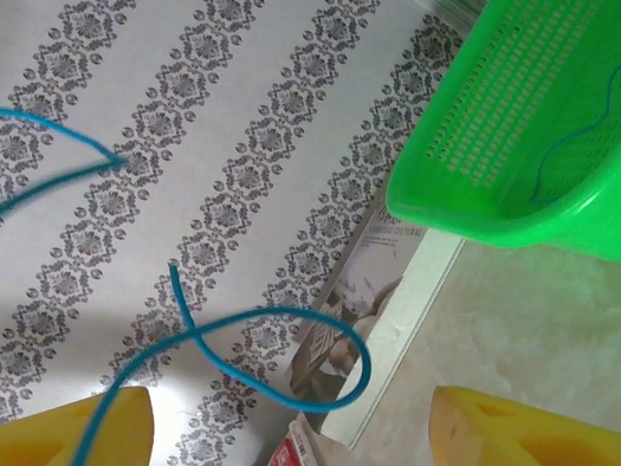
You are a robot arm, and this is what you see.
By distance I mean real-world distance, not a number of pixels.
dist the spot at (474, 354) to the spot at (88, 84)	0.538 meters
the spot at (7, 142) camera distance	0.556 meters
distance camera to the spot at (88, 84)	0.574 meters
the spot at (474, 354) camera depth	0.361 meters
